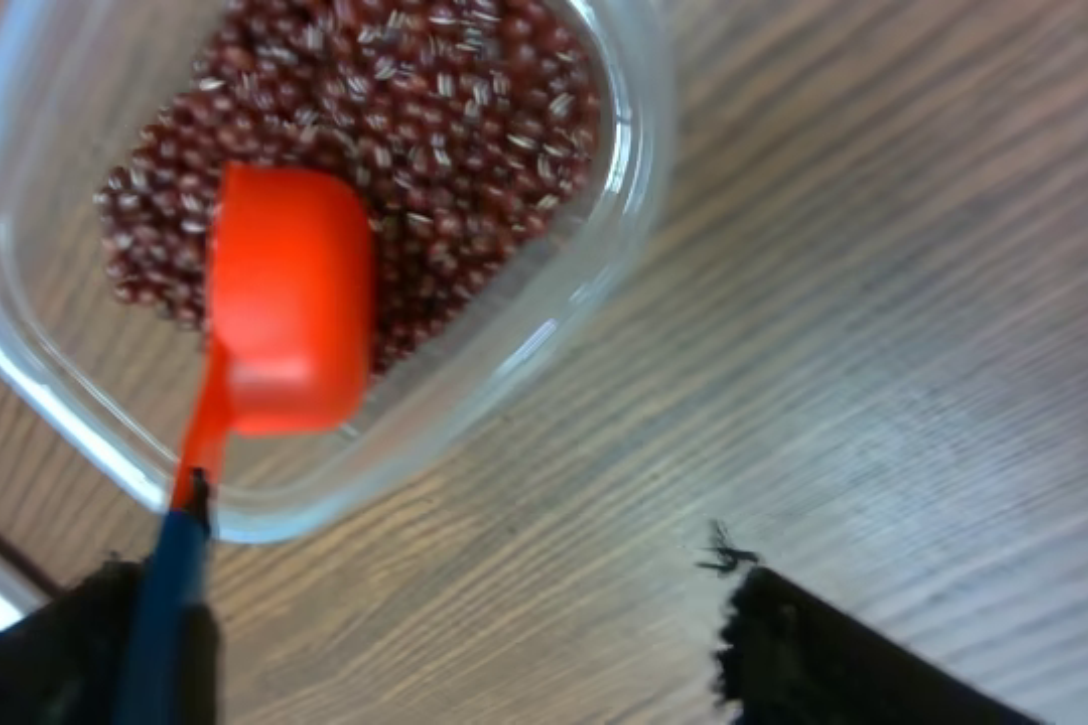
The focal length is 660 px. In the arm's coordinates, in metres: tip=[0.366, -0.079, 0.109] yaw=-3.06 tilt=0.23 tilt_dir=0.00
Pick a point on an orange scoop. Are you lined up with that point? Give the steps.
Orange scoop: pixel (293, 303)
Where the gripper would land: (540, 329)
Gap right in the image ~ -0.046 m
Gap up in the image ~ 0.025 m
Image right, in the arm's axes = (cos(yaw), sin(yaw)) = (cos(-3.06), sin(-3.06)) = (-0.997, -0.082)
Image up, in the arm's axes = (-sin(yaw), cos(yaw)) = (0.082, -0.997)
Move = gap right * image right + gap up * image up = -0.046 * (-0.997, -0.082) + 0.025 * (0.082, -0.997) = (0.048, -0.021) m
New position = tip + move = (0.366, -0.079) + (0.048, -0.021) = (0.414, -0.100) m
Distance to move = sqrt(0.048**2 + (-0.021)**2) = 0.052 m
Lined up (within 0.02 m)? 0.052 >= 0.02, so no
